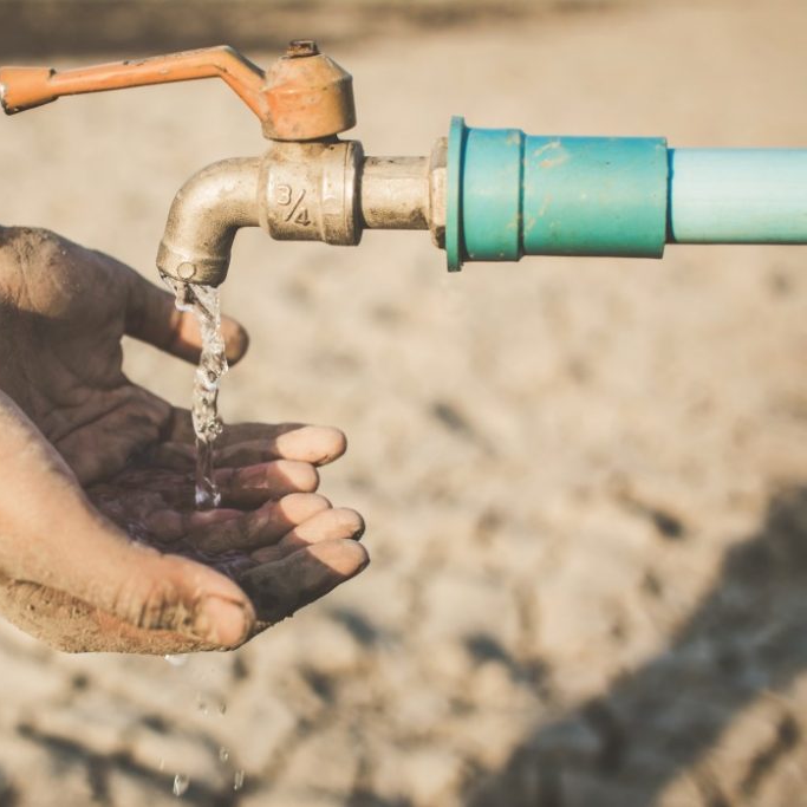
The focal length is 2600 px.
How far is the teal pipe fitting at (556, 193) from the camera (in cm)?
72.1
